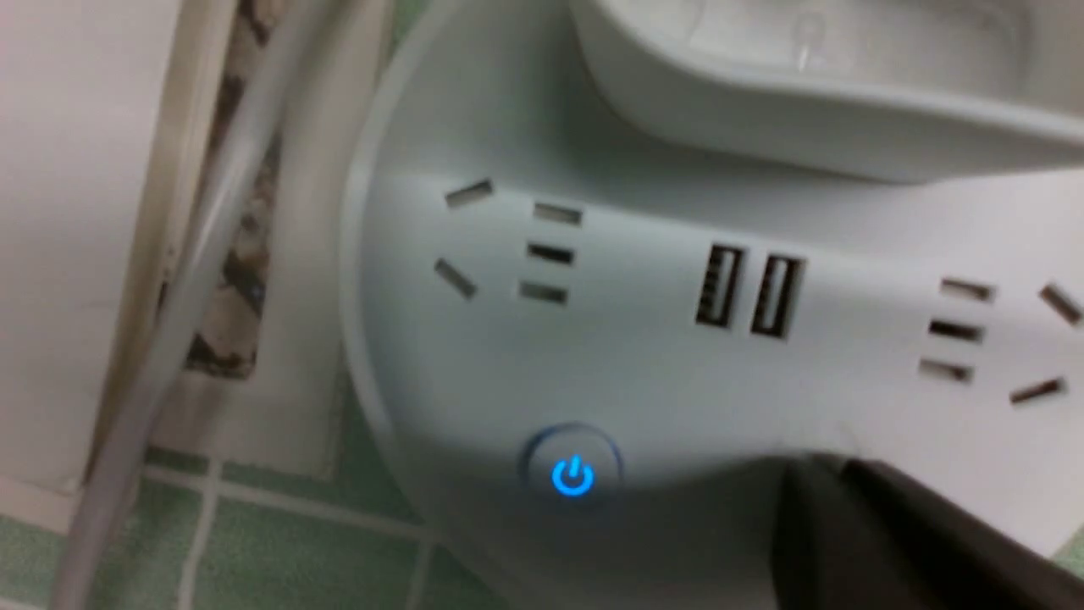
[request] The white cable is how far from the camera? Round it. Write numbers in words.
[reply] Twelve centimetres
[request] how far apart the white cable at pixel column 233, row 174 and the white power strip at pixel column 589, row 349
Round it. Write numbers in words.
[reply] Six centimetres
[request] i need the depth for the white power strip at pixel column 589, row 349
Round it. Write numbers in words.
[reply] Twelve centimetres
